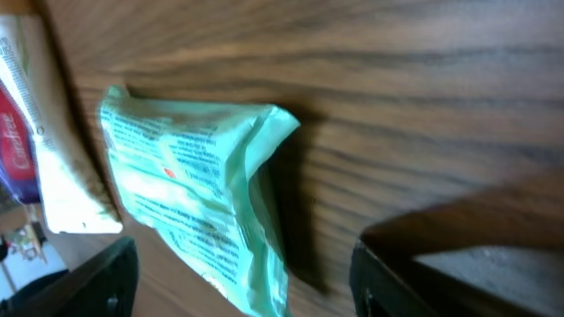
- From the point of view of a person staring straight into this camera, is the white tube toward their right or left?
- right
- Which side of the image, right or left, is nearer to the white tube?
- left
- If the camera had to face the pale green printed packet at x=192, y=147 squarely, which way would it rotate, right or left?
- left
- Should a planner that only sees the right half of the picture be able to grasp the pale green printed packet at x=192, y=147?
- no
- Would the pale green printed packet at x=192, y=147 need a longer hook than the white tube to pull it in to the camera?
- no
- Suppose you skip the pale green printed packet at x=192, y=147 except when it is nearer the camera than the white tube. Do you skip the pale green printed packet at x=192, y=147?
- no
